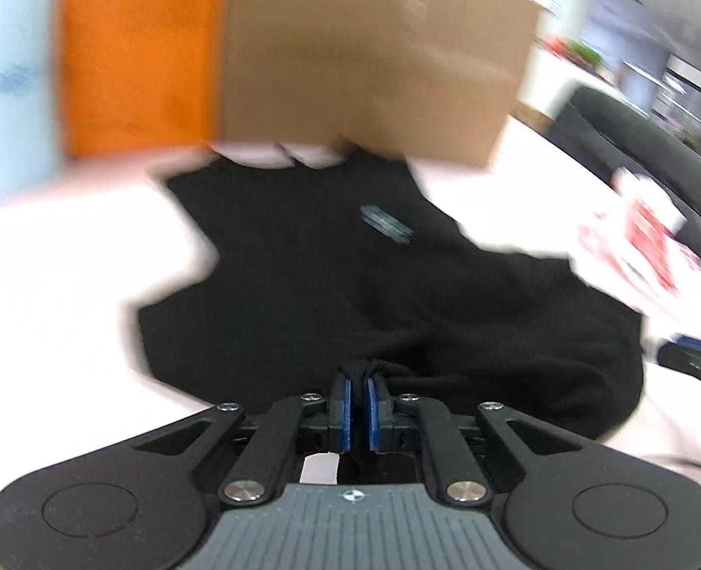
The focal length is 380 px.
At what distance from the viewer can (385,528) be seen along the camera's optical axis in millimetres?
52

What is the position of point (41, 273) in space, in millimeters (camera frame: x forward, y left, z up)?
(248, 271, 12)

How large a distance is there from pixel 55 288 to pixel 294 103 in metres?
0.343

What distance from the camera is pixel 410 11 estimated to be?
1.145 feet

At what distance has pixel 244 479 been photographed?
6.4cm

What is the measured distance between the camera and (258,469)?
0.218 feet

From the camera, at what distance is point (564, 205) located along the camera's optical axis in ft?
1.733

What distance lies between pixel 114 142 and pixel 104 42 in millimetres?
138

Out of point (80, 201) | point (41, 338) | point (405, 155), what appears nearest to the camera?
point (41, 338)

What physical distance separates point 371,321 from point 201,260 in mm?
151

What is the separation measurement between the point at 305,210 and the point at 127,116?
27.5 cm

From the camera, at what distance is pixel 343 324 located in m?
0.245

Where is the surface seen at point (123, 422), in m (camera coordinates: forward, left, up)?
(0.185, 0.136, -0.081)

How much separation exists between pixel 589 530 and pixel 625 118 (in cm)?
192.9

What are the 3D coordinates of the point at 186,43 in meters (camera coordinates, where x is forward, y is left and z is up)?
(0.339, 0.189, 0.278)

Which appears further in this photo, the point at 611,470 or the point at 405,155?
the point at 405,155

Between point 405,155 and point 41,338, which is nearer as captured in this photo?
point 41,338

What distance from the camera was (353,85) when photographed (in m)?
0.424

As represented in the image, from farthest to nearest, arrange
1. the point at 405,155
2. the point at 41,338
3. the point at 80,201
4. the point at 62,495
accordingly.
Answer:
the point at 405,155 → the point at 80,201 → the point at 41,338 → the point at 62,495

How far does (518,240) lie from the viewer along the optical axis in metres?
0.405

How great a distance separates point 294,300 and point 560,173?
0.662 meters

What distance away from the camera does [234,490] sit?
0.060 metres

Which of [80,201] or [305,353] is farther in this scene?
[80,201]
